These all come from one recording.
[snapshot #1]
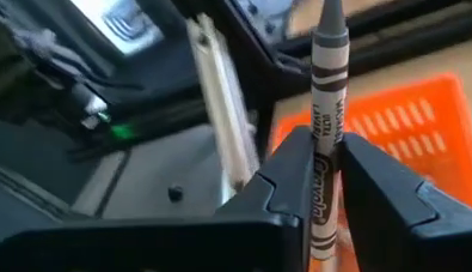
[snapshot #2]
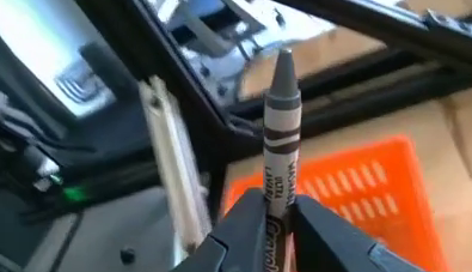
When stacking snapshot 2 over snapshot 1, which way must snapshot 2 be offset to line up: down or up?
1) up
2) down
1) up
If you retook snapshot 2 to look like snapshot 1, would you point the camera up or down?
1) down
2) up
1) down
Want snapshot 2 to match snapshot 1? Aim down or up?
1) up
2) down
2) down
